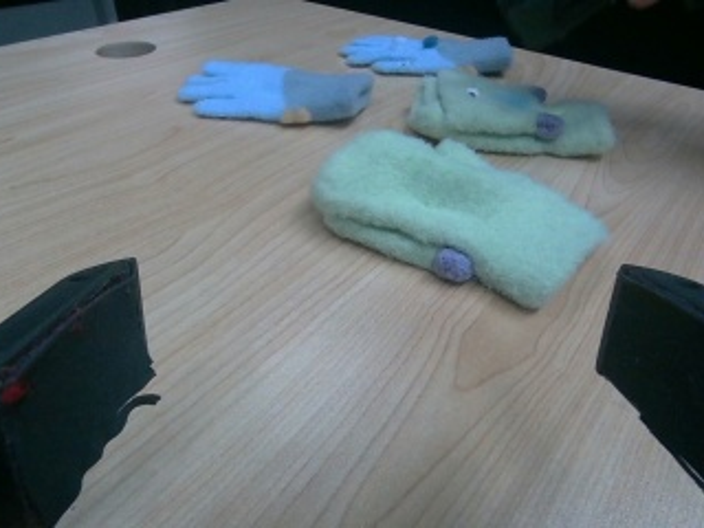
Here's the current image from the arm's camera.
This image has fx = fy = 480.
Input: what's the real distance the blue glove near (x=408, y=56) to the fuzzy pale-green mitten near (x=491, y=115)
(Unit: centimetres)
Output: 14.8 centimetres
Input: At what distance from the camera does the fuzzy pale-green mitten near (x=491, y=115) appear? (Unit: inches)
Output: 10.5 inches
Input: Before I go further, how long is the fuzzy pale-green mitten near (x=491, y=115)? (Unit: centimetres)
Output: 11.5 centimetres
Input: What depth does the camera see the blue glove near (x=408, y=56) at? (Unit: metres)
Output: 0.385 metres
